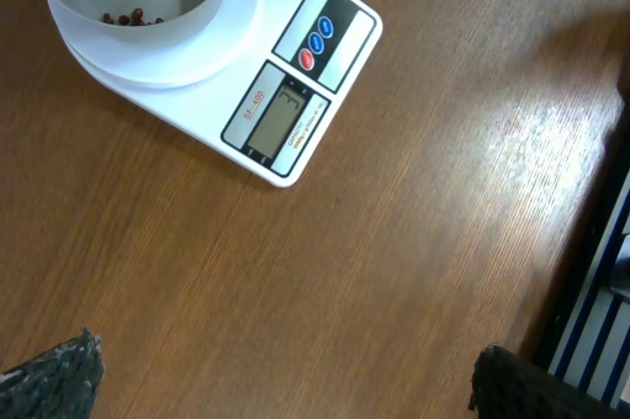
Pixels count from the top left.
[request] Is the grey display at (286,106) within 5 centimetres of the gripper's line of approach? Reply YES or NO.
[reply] YES
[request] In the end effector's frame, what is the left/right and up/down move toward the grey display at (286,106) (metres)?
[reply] left by 0.005, up by 0.020
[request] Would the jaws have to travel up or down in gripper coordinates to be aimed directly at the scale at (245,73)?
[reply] up
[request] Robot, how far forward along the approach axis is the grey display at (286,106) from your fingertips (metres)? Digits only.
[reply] 0.224
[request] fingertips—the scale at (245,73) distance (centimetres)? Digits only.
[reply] 23.5
